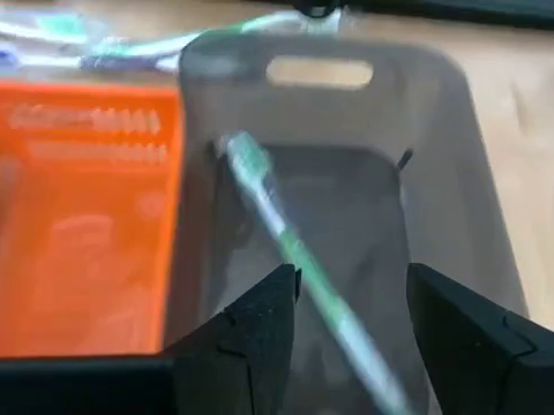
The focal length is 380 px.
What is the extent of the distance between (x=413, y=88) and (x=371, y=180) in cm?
6.4

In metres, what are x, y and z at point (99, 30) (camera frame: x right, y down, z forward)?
(-0.130, -0.131, 0.290)

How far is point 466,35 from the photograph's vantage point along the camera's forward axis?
1.008ft

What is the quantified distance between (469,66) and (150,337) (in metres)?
0.301

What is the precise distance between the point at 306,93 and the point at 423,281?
0.147 metres

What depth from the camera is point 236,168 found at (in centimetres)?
22.5

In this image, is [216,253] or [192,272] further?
[216,253]

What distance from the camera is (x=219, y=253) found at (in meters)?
0.217

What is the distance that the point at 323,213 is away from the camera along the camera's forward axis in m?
0.229

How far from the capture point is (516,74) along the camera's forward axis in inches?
11.46

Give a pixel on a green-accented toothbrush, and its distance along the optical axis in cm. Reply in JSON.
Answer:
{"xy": [296, 255], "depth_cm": 20.8}

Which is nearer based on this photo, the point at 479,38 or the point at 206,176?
the point at 206,176

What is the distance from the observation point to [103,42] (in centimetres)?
28.5

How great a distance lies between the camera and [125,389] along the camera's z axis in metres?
0.038

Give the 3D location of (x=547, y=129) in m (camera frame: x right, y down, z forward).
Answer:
(0.209, -0.060, 0.268)

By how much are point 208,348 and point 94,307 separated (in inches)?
6.63

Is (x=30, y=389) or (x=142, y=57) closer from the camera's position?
(x=30, y=389)

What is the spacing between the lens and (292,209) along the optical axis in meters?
0.227
